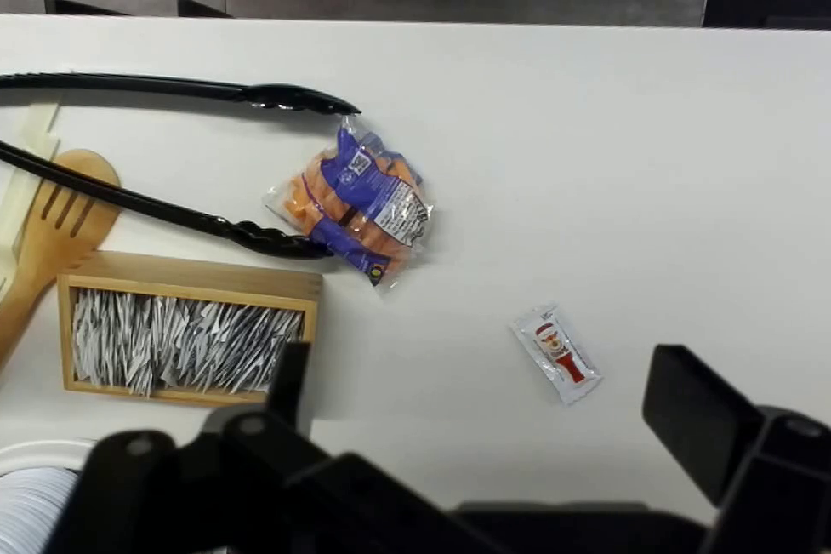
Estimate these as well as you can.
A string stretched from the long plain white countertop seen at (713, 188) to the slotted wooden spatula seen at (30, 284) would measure 518 mm.
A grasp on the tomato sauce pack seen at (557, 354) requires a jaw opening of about 35 mm.
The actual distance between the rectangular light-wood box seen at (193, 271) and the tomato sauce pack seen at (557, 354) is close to 294 mm.
